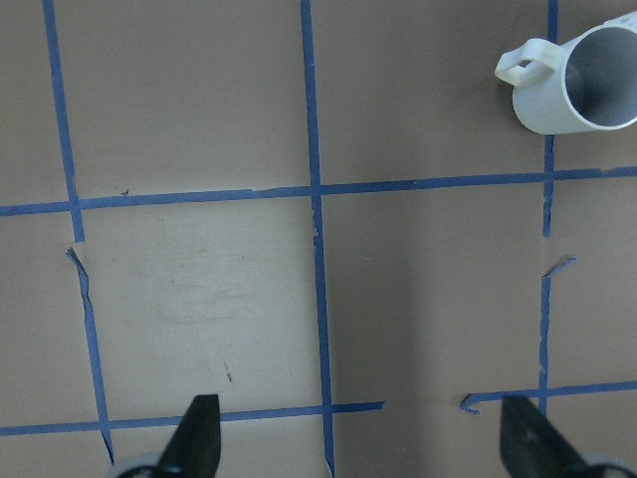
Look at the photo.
Q1. In the gripper's camera frame: up or down to point at the cup?
A1. up

Q2. side-to-side offset of the cup from fingertips
A2. right: 23.7cm

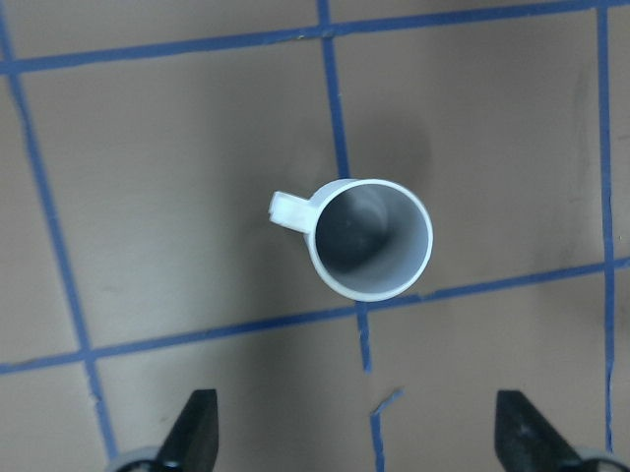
Q3. In the gripper's camera frame: up or down to point at the cup?
A3. up

Q4. side-to-side offset of the cup from fingertips
A4. right: 2.8cm

